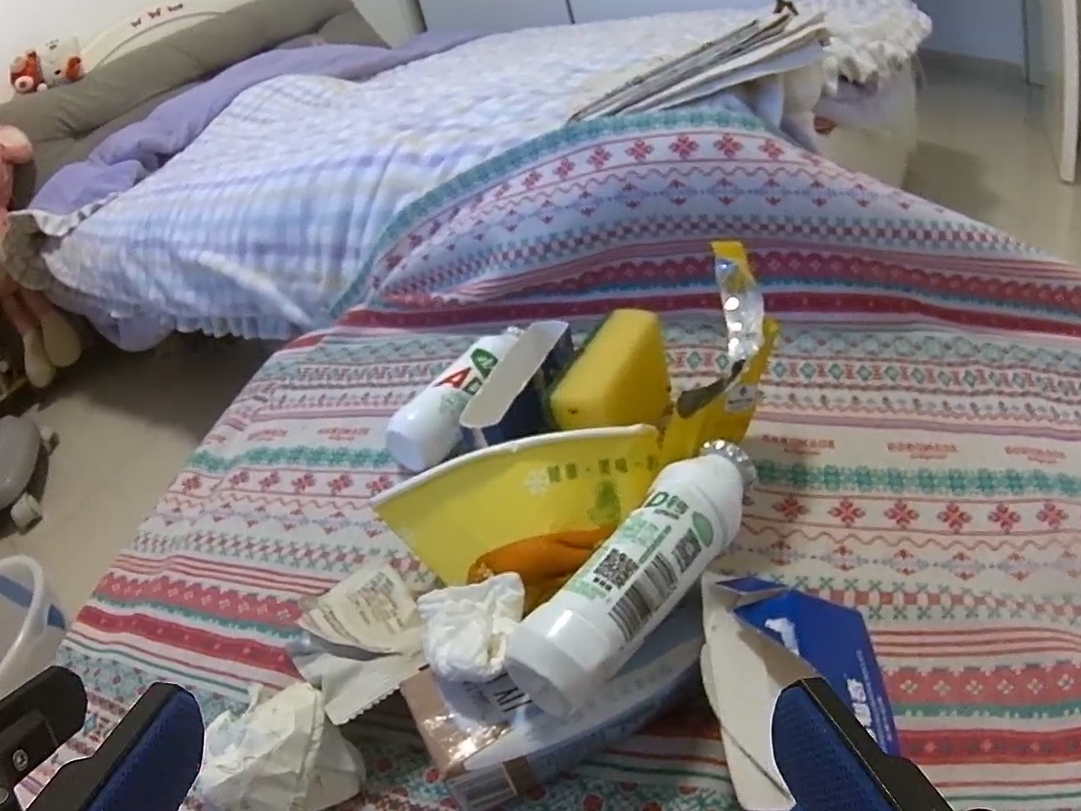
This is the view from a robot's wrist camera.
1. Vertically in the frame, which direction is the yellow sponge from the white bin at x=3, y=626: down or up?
Up.
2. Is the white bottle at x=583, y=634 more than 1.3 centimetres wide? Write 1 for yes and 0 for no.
1
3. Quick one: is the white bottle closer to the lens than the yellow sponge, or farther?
Closer.
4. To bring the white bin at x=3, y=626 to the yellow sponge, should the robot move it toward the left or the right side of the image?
Right.
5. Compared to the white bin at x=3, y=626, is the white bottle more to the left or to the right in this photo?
Right.
